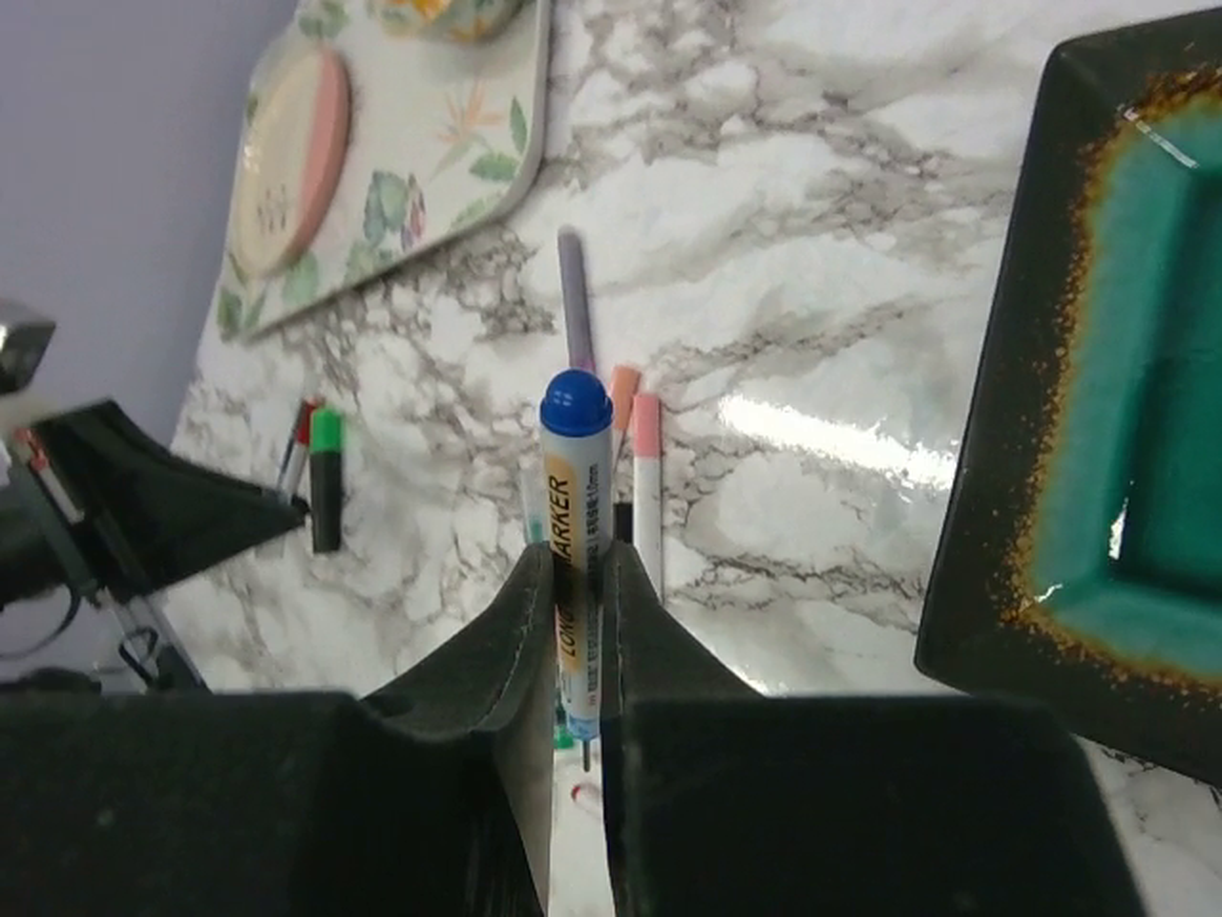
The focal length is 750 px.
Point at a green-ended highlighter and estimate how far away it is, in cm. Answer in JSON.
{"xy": [329, 421], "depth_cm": 54.7}
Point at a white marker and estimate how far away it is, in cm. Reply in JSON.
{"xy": [646, 411], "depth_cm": 34.9}
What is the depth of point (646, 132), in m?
0.389
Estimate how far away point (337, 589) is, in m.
0.522
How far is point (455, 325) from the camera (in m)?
0.477
